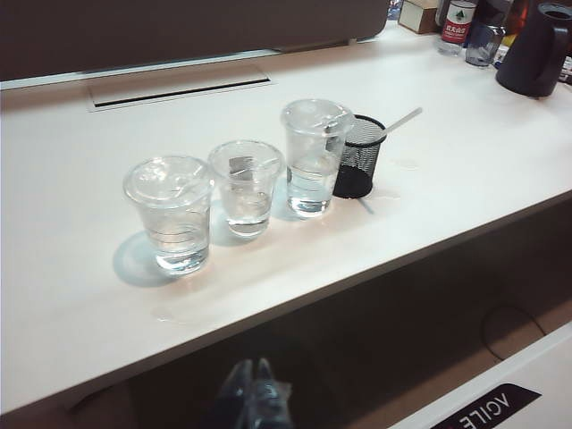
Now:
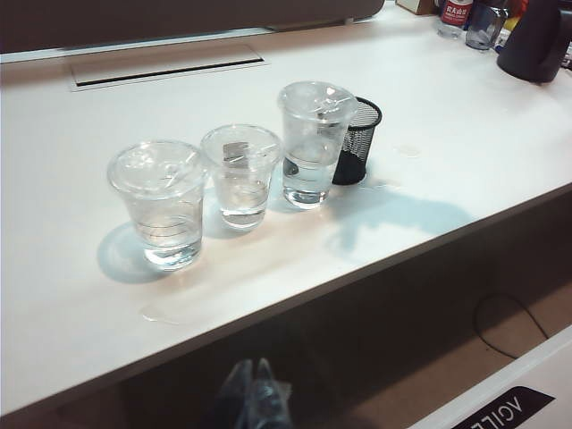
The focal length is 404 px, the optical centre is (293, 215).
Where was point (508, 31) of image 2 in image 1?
[506, 47]
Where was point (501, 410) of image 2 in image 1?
[489, 405]
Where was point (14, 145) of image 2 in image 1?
[37, 161]
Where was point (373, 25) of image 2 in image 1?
[375, 45]
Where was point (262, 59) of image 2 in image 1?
[268, 79]
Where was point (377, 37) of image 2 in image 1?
[379, 57]
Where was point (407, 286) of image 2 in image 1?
[415, 298]
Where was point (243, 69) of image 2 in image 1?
[250, 88]
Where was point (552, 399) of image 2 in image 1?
[539, 395]
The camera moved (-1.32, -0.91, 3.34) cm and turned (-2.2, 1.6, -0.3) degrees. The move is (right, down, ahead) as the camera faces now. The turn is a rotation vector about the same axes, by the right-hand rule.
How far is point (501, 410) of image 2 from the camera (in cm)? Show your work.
In image 1: (489, 405)
Lens distortion: small
Without the rotation = (489, 405) rotated by (2.2, -1.6, 0.3) degrees = (471, 385)
Disparity in x = 471 - 501 = -30 px
Pixels from centre = 471 - 293 = 178 px
Depth = (focal length * move right - pixels from centre * move ahead) / disparity = (404 * (-1.32) - 178 * 3.34) / (-30) = (-533.28 - 594.52) / (-30) = -1127.8 / (-30) = 37.6 cm
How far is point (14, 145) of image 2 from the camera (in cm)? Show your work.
In image 1: (37, 161)
Lens distortion: small
Without the rotation = (37, 161) rotated by (2.2, -1.6, 0.3) degrees = (20, 143)
Disparity in x = 20 - 14 = 6 px, too small to triangulate
Estimated depth ~ 60.5 cm
